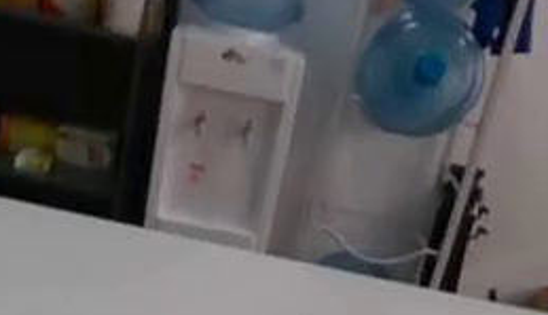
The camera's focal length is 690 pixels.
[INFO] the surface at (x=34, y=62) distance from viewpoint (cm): 191
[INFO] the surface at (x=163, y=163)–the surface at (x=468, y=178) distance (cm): 71
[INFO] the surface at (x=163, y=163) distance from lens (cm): 161
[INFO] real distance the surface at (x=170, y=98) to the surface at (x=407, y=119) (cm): 52
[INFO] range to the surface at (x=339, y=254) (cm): 189
